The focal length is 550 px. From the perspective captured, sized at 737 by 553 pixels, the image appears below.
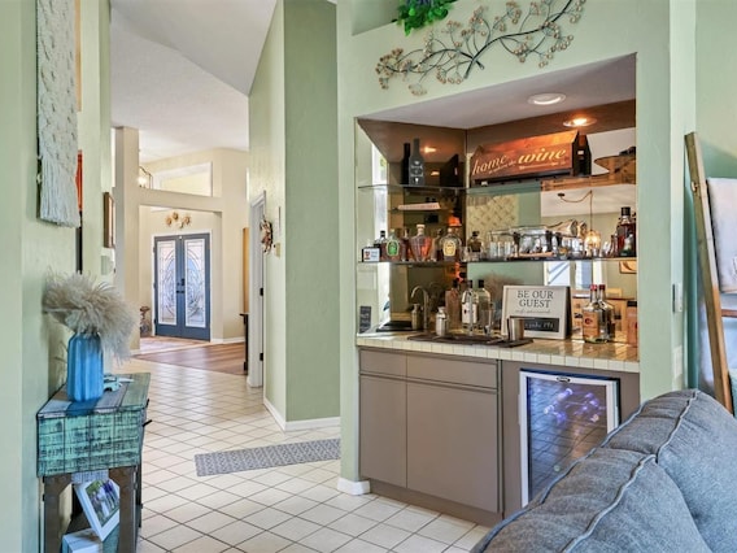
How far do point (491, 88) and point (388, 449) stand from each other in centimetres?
198

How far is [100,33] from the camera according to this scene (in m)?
4.13

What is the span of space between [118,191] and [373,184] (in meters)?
6.23

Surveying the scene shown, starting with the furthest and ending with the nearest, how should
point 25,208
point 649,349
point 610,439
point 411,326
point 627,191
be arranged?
1. point 411,326
2. point 627,191
3. point 649,349
4. point 25,208
5. point 610,439

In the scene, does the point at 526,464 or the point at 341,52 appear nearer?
the point at 526,464

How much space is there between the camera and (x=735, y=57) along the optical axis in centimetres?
266

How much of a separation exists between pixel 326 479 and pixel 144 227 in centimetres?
965

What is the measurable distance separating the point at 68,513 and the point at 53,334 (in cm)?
86

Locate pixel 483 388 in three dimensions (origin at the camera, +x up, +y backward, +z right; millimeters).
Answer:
(-557, -2695, 570)

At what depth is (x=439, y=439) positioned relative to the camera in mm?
2829

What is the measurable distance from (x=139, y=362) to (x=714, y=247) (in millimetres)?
7391

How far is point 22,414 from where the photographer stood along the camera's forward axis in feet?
5.82

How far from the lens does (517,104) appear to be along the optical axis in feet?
9.58

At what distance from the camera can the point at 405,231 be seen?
3.41 meters

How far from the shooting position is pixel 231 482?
335cm

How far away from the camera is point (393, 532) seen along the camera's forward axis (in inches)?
105

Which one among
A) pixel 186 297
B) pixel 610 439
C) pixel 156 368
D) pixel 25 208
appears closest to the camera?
pixel 610 439

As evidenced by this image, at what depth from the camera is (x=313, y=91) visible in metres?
4.54

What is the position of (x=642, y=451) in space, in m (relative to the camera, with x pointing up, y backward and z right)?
(-0.34, -1.05, 0.54)

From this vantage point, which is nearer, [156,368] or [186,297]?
[156,368]

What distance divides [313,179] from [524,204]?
78.2 inches

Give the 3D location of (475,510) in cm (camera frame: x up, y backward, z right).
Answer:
(-118, -274, 54)

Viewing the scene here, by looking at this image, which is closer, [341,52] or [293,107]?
[341,52]
